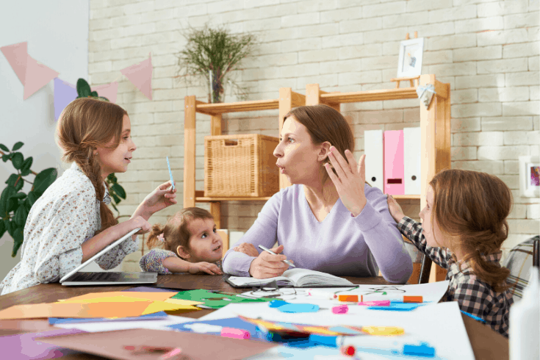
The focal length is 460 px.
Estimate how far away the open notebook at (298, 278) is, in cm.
105.4
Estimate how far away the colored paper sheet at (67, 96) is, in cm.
337.1
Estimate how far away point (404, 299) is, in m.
0.864
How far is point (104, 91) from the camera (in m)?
3.523
